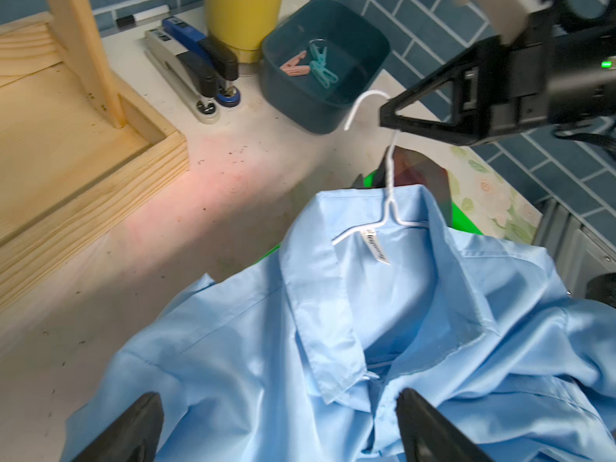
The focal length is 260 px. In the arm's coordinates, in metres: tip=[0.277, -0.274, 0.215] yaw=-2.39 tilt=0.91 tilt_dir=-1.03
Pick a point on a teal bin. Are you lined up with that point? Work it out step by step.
Teal bin: pixel (277, 75)
Going straight down, the gripper lands at: (250, 384)
Offset right in the picture ≈ 0.035 m
Offset up in the picture ≈ 0.364 m
Picture right, in the arm's axes = (cos(yaw), sin(yaw)) = (cos(-2.39), sin(-2.39)) = (-0.731, -0.683)
Picture up, in the arm's axes = (-sin(yaw), cos(yaw)) = (0.683, -0.731)
Move = offset right × picture right + offset up × picture up = 0.035 × (-0.731, -0.683) + 0.364 × (0.683, -0.731) = (0.223, -0.290) m
New position = tip + move = (0.277, -0.274) + (0.223, -0.290) = (0.500, -0.564) m
Distance to move = √(0.223² + (-0.290)²) = 0.366 m
Lined up (within 0.02 m)? 0.366 ≥ 0.02, so no
